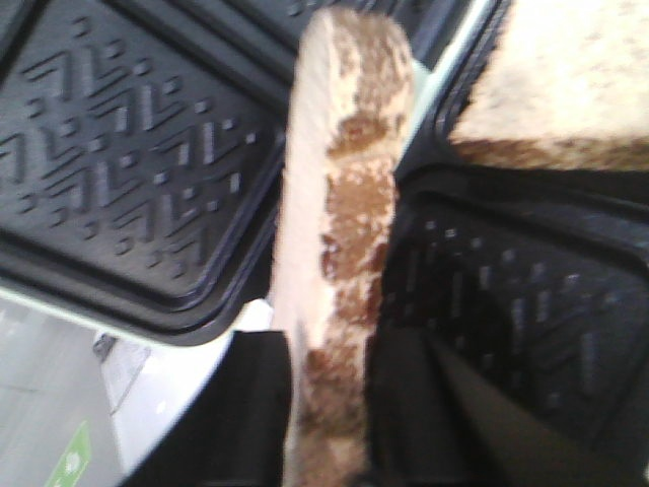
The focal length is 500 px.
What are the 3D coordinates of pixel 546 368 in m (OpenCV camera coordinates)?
(0.066, 0.040, 0.148)

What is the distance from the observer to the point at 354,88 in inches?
3.91

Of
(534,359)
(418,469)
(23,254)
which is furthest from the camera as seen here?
(23,254)

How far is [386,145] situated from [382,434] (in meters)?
0.059

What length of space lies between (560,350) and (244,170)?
13.7 centimetres

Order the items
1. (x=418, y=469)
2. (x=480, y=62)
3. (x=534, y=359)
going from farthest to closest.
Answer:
(x=480, y=62), (x=534, y=359), (x=418, y=469)

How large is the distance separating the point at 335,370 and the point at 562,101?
123mm

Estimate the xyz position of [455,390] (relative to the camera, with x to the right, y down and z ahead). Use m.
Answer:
(0.027, 0.031, 0.099)

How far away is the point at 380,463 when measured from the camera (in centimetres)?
9.8

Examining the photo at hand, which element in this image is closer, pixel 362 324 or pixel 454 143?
pixel 362 324

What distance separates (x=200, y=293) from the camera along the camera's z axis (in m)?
0.221

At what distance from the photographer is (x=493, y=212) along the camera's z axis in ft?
0.599

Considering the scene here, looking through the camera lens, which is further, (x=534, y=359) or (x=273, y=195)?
(x=273, y=195)

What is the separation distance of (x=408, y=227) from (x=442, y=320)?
0.148 ft

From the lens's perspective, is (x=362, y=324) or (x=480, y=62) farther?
(x=480, y=62)

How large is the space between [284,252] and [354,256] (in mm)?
41

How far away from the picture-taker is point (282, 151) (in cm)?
21.8

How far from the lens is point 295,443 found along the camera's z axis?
11.2 cm

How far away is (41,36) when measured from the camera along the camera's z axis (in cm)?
18.0

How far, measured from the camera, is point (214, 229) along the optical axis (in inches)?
8.51

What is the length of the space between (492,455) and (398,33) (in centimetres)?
8.2

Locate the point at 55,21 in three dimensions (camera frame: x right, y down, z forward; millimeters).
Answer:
(-96, -75, 181)

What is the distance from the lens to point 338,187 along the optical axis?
10.3cm
